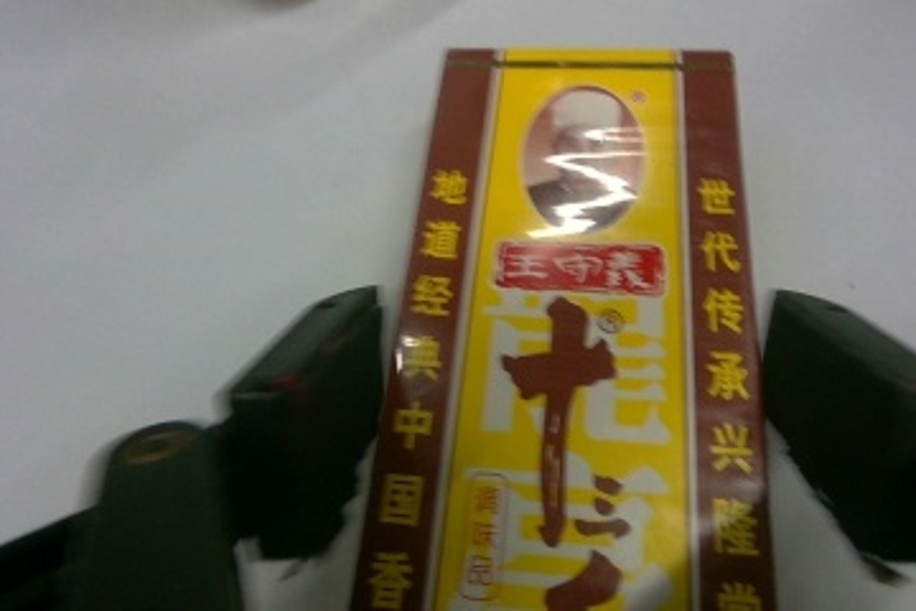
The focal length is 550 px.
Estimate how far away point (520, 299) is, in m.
0.092
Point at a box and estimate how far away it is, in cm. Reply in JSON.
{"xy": [568, 492], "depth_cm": 8.0}
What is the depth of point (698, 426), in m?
0.082
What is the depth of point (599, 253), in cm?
9.4
